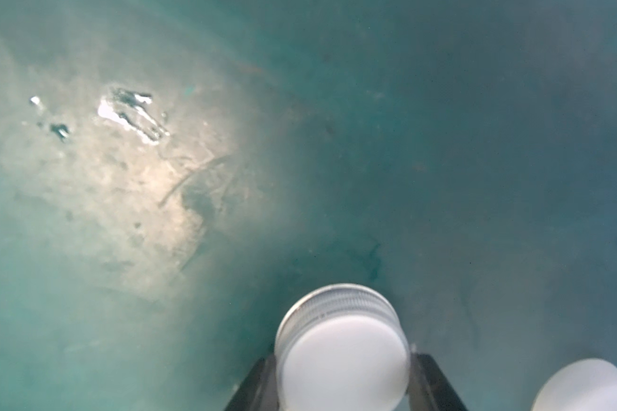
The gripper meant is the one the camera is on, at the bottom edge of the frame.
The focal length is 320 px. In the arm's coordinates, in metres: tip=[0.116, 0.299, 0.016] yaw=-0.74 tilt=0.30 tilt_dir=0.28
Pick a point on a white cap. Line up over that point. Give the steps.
White cap: pixel (342, 386)
Where the gripper would land: (335, 377)
Error right in the image ≈ 0.001 m
Error up in the image ≈ 0.003 m
Image right, in the arm's axes = (cos(yaw), sin(yaw)) = (cos(-0.74), sin(-0.74)) = (0.738, -0.674)
Image up, in the arm's axes = (-sin(yaw), cos(yaw)) = (0.674, 0.738)
Move = error right × image right + error up × image up = 0.001 × (0.738, -0.674) + 0.003 × (0.674, 0.738) = (0.003, 0.002) m
Goal = tip + move = (0.116, 0.299) + (0.003, 0.002) = (0.119, 0.301) m
Distance to move = √(0.003² + 0.002²) = 0.004 m
Lined up already (within 0.02 m)? 0.004 < 0.02, so yes
